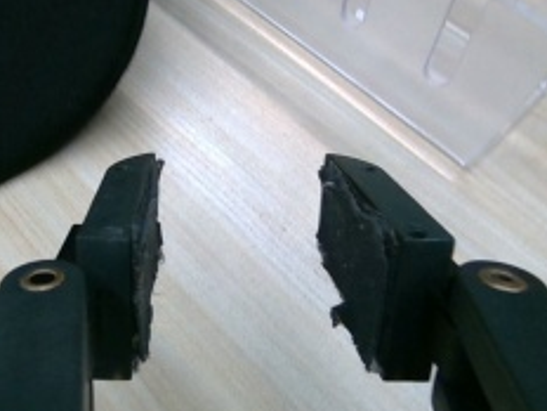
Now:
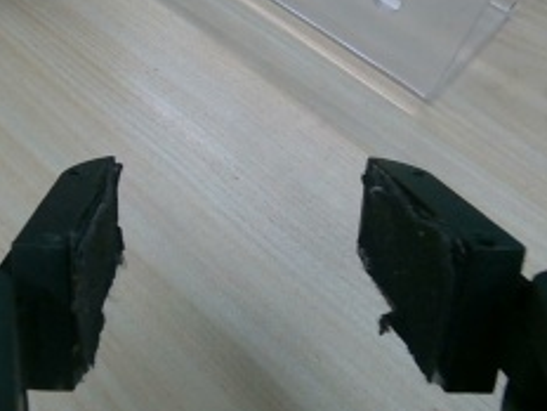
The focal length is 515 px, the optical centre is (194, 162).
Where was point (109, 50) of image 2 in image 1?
[167, 96]
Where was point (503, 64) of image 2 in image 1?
[539, 138]
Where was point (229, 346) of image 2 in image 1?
[274, 391]
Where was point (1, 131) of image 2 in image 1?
[63, 166]
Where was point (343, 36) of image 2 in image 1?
[389, 100]
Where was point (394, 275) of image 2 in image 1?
on the gripper
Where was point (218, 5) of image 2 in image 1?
[270, 61]
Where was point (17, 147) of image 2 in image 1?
[78, 183]
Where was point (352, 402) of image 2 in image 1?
out of view
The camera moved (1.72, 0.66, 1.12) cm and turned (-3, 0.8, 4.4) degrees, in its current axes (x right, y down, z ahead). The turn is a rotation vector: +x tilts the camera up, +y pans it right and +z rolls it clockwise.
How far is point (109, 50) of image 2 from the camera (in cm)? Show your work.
In image 1: (167, 96)
Lens distortion: small
Corrected for the turn = (167, 96) rotated by (3, -0.8, -4.4) degrees = (153, 71)
Shift in x = 153 - 109 = 44 px
Pixels from centre = 153 - 194 = -41 px
Depth = (focal length * move right - pixels from centre * move ahead) / shift = (515 * 1.72 - (-41) * 1.12) / 44 = (885.8 - (-45.92)) / 44 = 931.72 / 44 = 21.2 cm
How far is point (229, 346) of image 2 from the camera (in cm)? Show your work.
In image 1: (274, 391)
Lens distortion: small
Corrected for the turn = (274, 391) rotated by (3, -0.8, -4.4) degrees = (281, 353)
Shift in x = 281 - 229 = 52 px
Pixels from centre = 281 - 194 = 87 px
Depth = (focal length * move right - pixels from centre * move ahead) / shift = (515 * 1.72 - 87 * 1.12) / 52 = (885.8 - 97.44) / 52 = 788.36 / 52 = 15.2 cm
